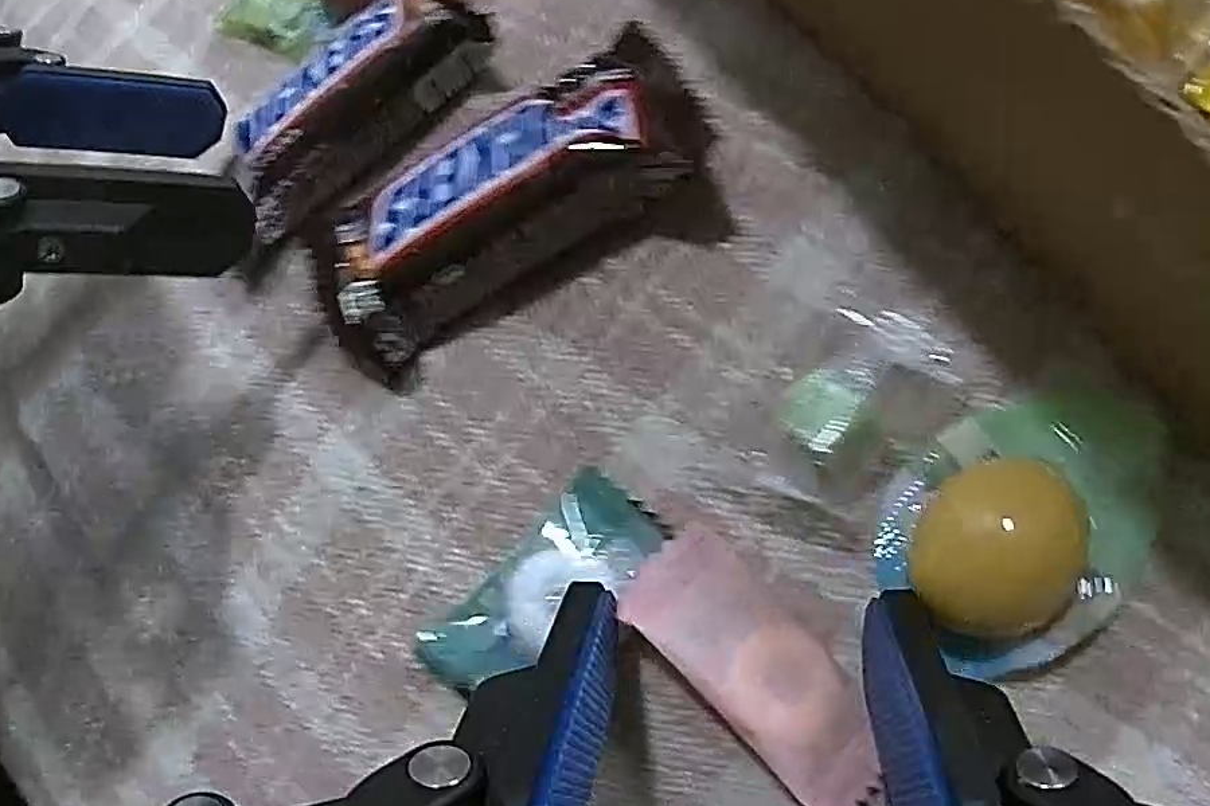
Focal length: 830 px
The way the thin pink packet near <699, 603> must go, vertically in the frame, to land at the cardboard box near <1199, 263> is up.
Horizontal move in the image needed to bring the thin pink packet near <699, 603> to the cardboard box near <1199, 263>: right.
